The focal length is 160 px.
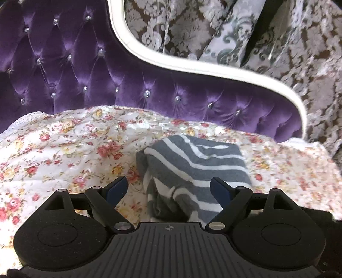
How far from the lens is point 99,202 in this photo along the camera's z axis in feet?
0.254

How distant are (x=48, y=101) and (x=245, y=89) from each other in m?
0.606

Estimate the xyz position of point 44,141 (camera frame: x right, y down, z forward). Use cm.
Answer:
(-26.4, -0.3, 26.1)

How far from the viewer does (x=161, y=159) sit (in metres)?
0.247

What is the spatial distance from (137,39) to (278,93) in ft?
1.643

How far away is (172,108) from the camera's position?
0.466 meters

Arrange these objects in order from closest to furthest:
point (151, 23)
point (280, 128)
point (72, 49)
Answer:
point (72, 49) → point (151, 23) → point (280, 128)

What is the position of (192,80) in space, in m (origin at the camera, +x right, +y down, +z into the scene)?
(0.068, -0.182, 0.432)

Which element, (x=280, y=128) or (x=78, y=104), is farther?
(x=280, y=128)

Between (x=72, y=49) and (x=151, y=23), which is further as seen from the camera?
(x=151, y=23)

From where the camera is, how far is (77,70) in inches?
14.36

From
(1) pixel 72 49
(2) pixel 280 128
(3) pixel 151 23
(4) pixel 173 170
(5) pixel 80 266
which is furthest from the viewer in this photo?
(2) pixel 280 128

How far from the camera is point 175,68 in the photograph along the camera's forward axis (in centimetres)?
43.1

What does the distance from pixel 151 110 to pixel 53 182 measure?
13.20 inches

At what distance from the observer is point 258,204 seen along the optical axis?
83 mm

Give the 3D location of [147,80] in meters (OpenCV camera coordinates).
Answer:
(-0.063, -0.178, 0.430)

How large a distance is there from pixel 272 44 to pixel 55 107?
673mm

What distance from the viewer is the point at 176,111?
470mm

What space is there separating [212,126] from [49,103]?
1.617ft

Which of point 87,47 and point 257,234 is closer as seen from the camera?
point 257,234

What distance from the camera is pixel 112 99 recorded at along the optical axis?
0.437 m

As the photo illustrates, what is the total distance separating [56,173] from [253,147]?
1.556ft

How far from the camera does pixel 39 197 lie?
0.167 meters
